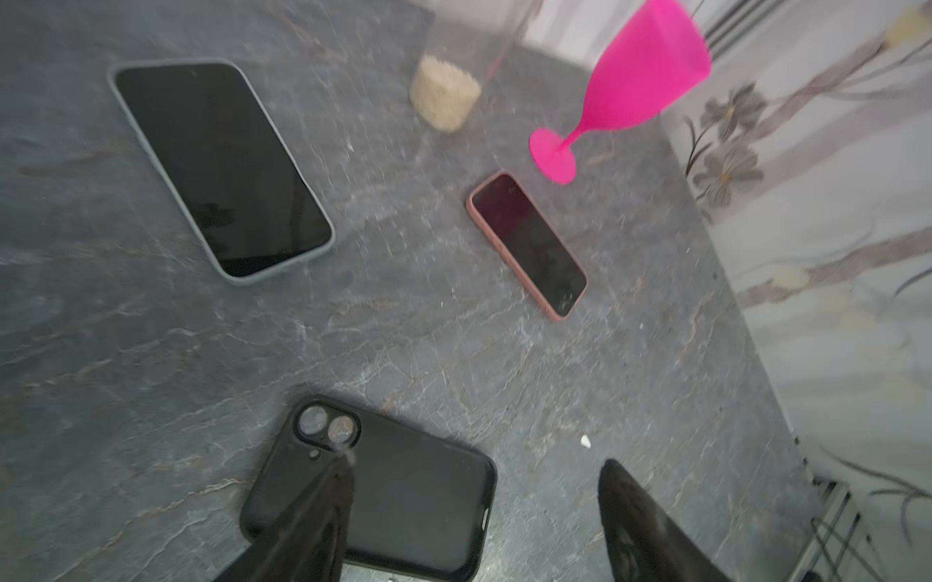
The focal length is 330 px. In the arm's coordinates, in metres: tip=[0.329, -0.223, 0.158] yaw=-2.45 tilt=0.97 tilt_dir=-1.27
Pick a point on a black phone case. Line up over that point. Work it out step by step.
Black phone case: at (403, 503)
Where the gripper would land: (362, 454)
Error right in the image ≈ 0.030 m
Error up in the image ≈ -0.028 m
Image right, in the arm's axes = (cos(yaw), sin(yaw)) = (cos(-2.45), sin(-2.45)) = (-0.770, -0.638)
Image up, in the arm's axes = (-sin(yaw), cos(yaw)) = (0.638, -0.770)
Move = error right × image right + error up × image up = 0.030 × (-0.770, -0.638) + (-0.028) × (0.638, -0.770) = (-0.041, 0.002) m
Target = tip + move = (0.329, -0.223) + (-0.041, 0.002) = (0.288, -0.221) m
Length of the move = √((-0.041)² + 0.002²) = 0.041 m
Lined up before the move (within 0.02 m)? 0.041 ≥ 0.02, so no
